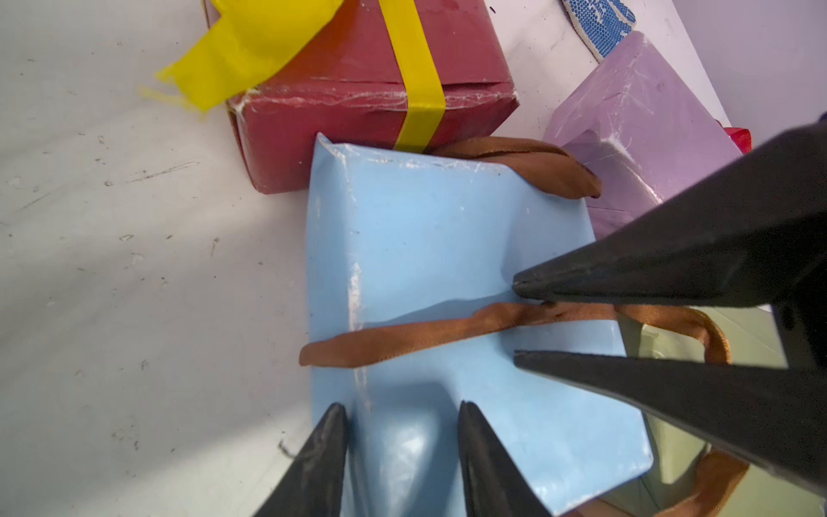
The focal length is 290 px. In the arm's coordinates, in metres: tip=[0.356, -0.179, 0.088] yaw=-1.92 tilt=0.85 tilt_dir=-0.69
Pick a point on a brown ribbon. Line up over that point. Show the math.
Brown ribbon: at (402, 340)
Spot straight below the gripper: (407, 419)
Offset right in the picture ~ -0.005 m
Offset up in the picture ~ 0.023 m
Picture right, in the arm's axes = (cos(yaw), sin(yaw)) = (cos(-1.92), sin(-1.92)) = (-0.342, -0.940)
Picture up, in the arm's axes = (-sin(yaw), cos(yaw)) = (0.940, -0.342)
Move = offset right * picture right + offset up * picture up = -0.005 * (-0.342, -0.940) + 0.023 * (0.940, -0.342) = (0.023, -0.003) m
New position = tip + move = (0.356, -0.179) + (0.023, -0.003) = (0.379, -0.182) m
Length of the move = sqrt(0.023**2 + (-0.003)**2) = 0.023 m
Lined up already (within 0.02 m)? 0.023 >= 0.02, so no
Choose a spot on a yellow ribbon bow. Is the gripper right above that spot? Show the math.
Yellow ribbon bow: at (250, 49)
Spot straight below the gripper: (407, 419)
Offset right in the picture ~ -0.059 m
Offset up in the picture ~ 0.103 m
Picture right, in the arm's axes = (cos(yaw), sin(yaw)) = (cos(-1.92), sin(-1.92)) = (-0.342, -0.940)
Picture up, in the arm's axes = (-sin(yaw), cos(yaw)) = (0.940, -0.342)
Move = offset right * picture right + offset up * picture up = -0.059 * (-0.342, -0.940) + 0.103 * (0.940, -0.342) = (0.117, 0.020) m
New position = tip + move = (0.356, -0.179) + (0.117, 0.020) = (0.473, -0.159) m
Length of the move = sqrt(0.117**2 + 0.020**2) = 0.119 m
Lined up (within 0.02 m)? 0.119 >= 0.02, so no
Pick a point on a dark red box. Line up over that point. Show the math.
Dark red box: at (358, 89)
Spot straight below the gripper: (407, 419)
Offset right in the picture ~ -0.023 m
Offset up in the picture ~ 0.111 m
Picture right, in the arm's axes = (cos(yaw), sin(yaw)) = (cos(-1.92), sin(-1.92)) = (-0.342, -0.940)
Picture up, in the arm's axes = (-sin(yaw), cos(yaw)) = (0.940, -0.342)
Move = offset right * picture right + offset up * picture up = -0.023 * (-0.342, -0.940) + 0.111 * (0.940, -0.342) = (0.112, -0.016) m
New position = tip + move = (0.356, -0.179) + (0.112, -0.016) = (0.468, -0.195) m
Length of the move = sqrt(0.112**2 + (-0.016)**2) = 0.113 m
Lined up already (within 0.02 m)? 0.113 >= 0.02, so no
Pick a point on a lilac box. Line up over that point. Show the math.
Lilac box: at (635, 116)
Spot straight below the gripper: (407, 419)
Offset right in the picture ~ 0.153 m
Offset up in the picture ~ 0.154 m
Picture right, in the arm's axes = (cos(yaw), sin(yaw)) = (cos(-1.92), sin(-1.92)) = (-0.342, -0.940)
Picture up, in the arm's axes = (-sin(yaw), cos(yaw)) = (0.940, -0.342)
Move = offset right * picture right + offset up * picture up = 0.153 * (-0.342, -0.940) + 0.154 * (0.940, -0.342) = (0.092, -0.196) m
New position = tip + move = (0.356, -0.179) + (0.092, -0.196) = (0.448, -0.375) m
Length of the move = sqrt(0.092**2 + (-0.196)**2) = 0.217 m
Lined up already (within 0.02 m)? 0.217 >= 0.02, so no
